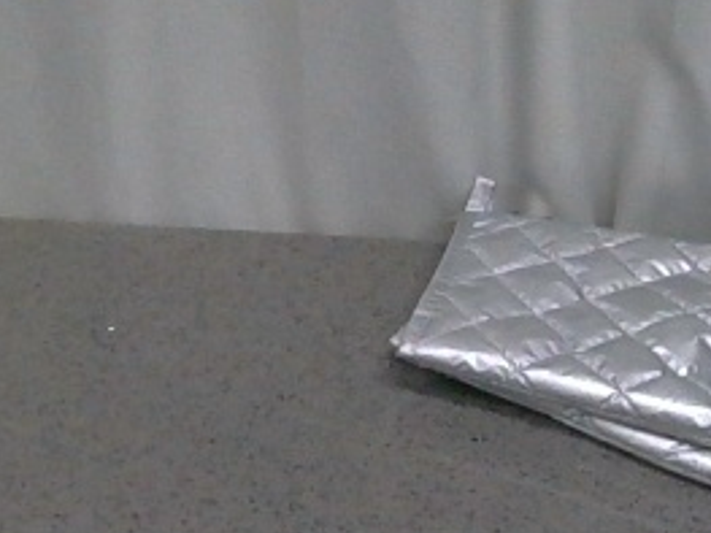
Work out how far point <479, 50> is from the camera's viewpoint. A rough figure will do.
Approximately 60 cm.
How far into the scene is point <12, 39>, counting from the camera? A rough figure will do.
Depth: 61 cm.
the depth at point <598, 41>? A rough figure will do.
Around 60 cm.
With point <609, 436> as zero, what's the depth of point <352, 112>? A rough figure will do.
Depth difference is 12 cm.
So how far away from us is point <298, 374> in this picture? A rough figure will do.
Approximately 54 cm.
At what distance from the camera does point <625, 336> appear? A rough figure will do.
Looks like 52 cm.
